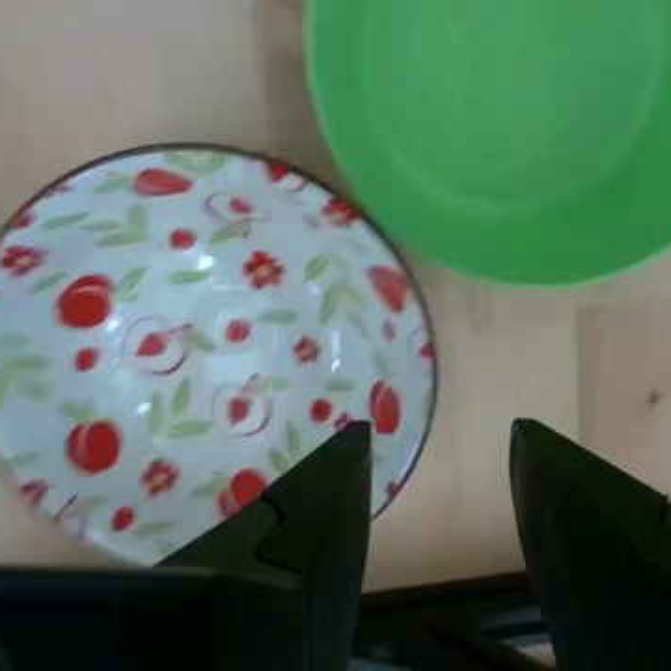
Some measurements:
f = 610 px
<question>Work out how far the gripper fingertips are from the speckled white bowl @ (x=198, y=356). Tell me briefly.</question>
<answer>The Euclidean distance from the gripper fingertips to the speckled white bowl @ (x=198, y=356) is 9.8 cm.</answer>
